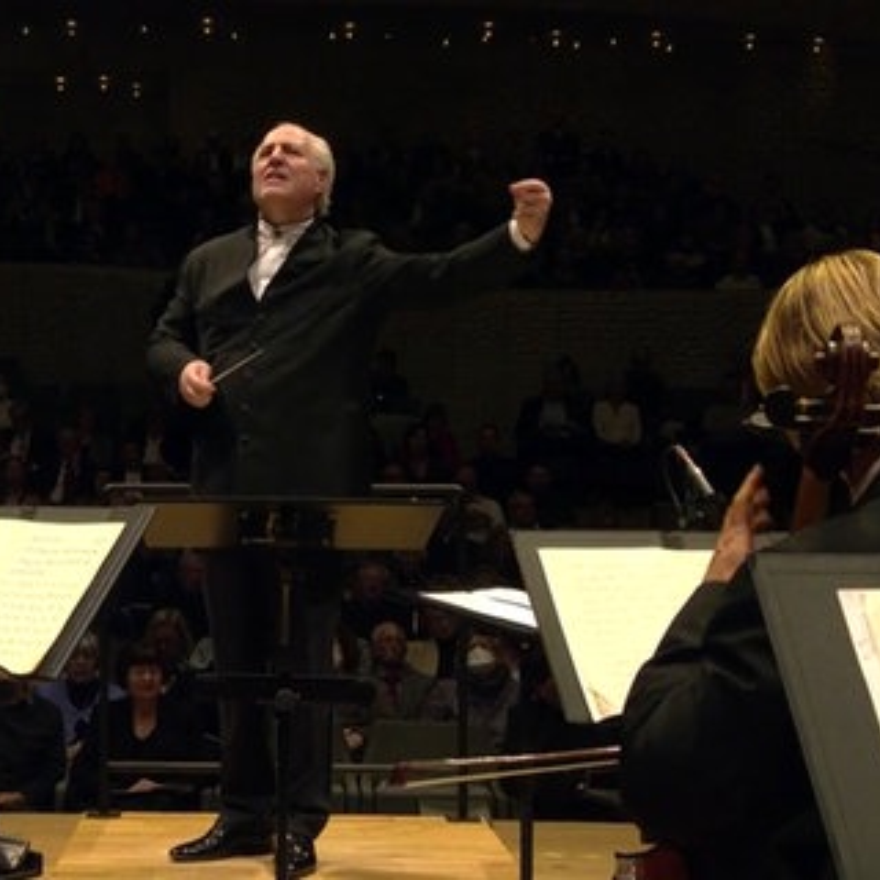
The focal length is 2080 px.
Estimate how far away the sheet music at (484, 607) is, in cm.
333.5
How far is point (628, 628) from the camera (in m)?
2.836
